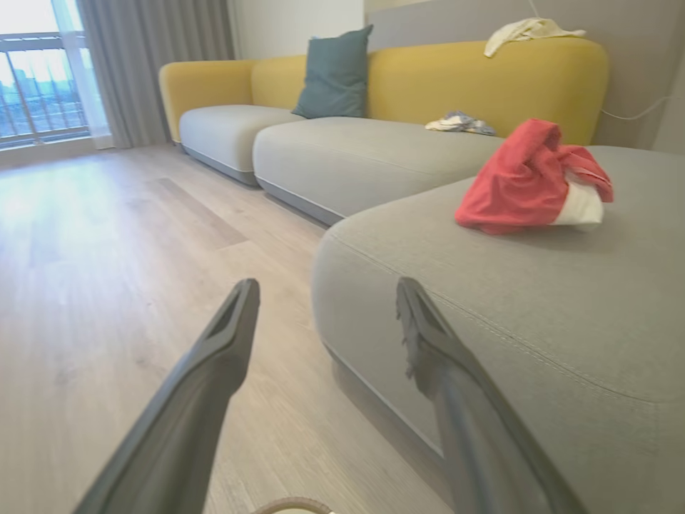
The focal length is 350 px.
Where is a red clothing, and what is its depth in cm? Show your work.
Location: (519, 183)
Edges: (489, 159), (573, 226)
Span in pixels = sqrt((573 - 489)^2 + (226 - 159)^2) = 107 px
Physical span ≈ 14.2 cm
Distance from the camera = focal length * physical span / span in pixels = 350 * 14.2 / 107 = 46.4 cm
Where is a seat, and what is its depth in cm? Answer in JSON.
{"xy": [597, 322], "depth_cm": 35.0}
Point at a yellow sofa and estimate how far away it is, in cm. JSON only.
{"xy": [490, 78], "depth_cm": 127.0}
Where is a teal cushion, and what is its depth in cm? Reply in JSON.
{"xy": [333, 76], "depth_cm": 176.1}
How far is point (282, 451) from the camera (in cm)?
60.9
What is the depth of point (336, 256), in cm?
59.0
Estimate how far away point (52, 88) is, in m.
2.695
